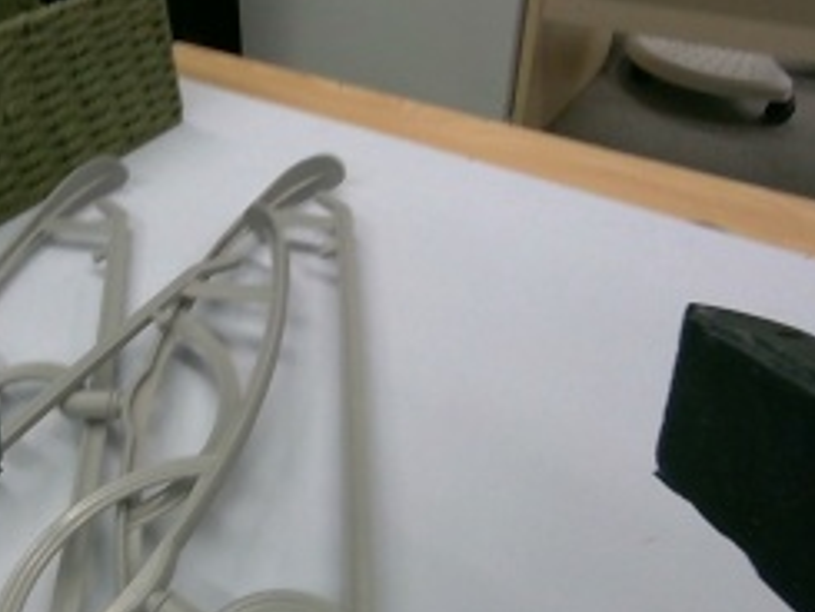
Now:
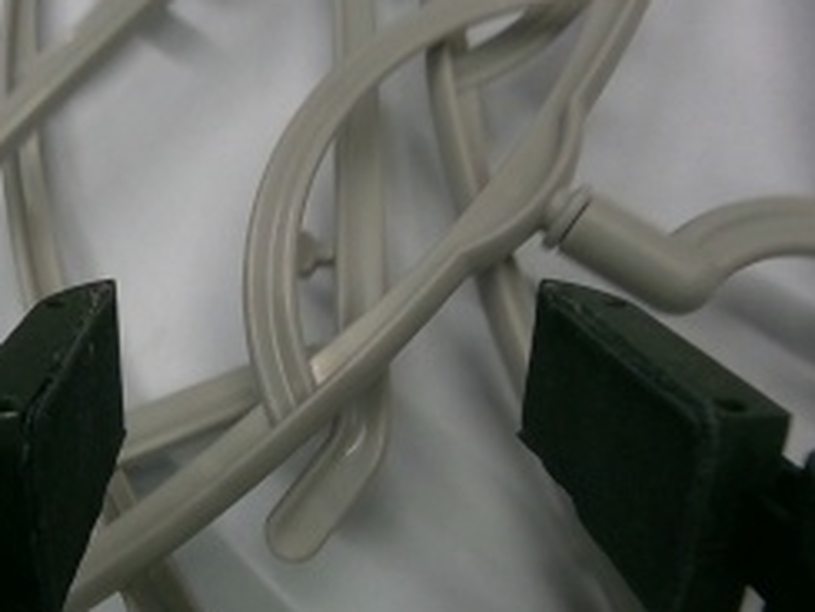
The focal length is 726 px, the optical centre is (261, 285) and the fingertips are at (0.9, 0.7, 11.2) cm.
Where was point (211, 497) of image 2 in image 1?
out of view
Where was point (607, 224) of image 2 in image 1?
[174, 611]
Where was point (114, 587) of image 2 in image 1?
out of view
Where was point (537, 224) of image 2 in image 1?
out of view
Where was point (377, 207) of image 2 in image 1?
[76, 604]
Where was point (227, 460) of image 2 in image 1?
out of view
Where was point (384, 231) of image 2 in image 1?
out of view
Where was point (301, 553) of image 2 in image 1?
out of view
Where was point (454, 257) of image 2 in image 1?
out of view
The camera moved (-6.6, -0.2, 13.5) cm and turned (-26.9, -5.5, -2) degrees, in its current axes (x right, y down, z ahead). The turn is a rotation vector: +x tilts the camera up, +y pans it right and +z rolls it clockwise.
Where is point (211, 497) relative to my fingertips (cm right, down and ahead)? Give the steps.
Same point in image 1: out of view, so can't triangulate
Depth ≈ 12.6 cm
Right of the camera = (x - centre x) × depth / focal length = (211 - 261) × 12.6 / 726 = -0.9 cm
Down from the camera = (y - centre y) × depth / focal length = (497 - 285) × 12.6 / 726 = 3.7 cm
From the fingertips = (right, down, depth) - fingertips = (-0.9, 3.7, 12.6) - (0.9, 0.7, 11.2) = (-1.8, 3.0, 1.4) cm
Would closing now pinch that exact spot? no
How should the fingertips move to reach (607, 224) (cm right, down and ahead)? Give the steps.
Same point in image 1: (174, 611)
Lens distortion: small
Corrected for the turn = (174, 611) rotated by (26.9, 5.5, 2) degrees = (245, 248)
Parallax in x = 245 - 607 = -362 px
Pixels from centre = 245 - 261 = -16 px
Depth = (focal length × move right - pixels from centre × move ahead) / parallax = (726 × (-6.6) - (-16) × 13.5) / (-362) = (-4791.6 - (-216)) / (-362) = -4575.6 / (-362) = 12.6 cm
Right of the camera = (x - centre x) × depth / focal length = (607 - 261) × 12.6 / 726 = 6.0 cm
Down from the camera = (y - centre y) × depth / focal length = (224 - 285) × 12.6 / 726 = -1.1 cm
From the fingertips = (right, down, depth) - fingertips = (6.0, -1.1, 12.6) - (0.9, 0.7, 11.2) = (5.1, -1.8, 1.4) cm
Would closing now pinch that exact spot? no
